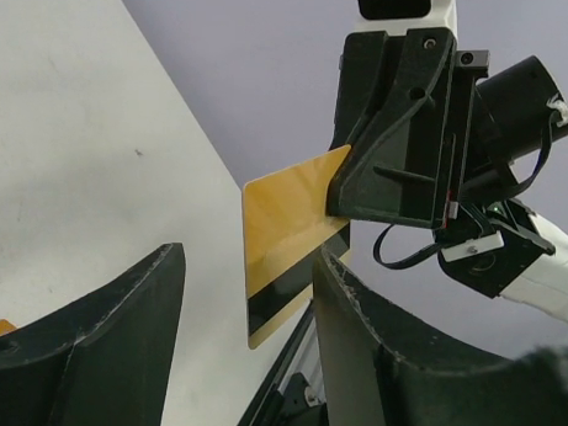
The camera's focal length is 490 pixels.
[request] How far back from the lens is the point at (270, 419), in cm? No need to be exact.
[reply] 55 cm
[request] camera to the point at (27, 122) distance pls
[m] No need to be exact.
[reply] 0.47 m
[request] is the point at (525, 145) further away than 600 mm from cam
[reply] no
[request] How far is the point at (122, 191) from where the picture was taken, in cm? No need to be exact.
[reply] 54 cm
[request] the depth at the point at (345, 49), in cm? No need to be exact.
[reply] 26 cm
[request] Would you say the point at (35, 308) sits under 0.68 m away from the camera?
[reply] yes
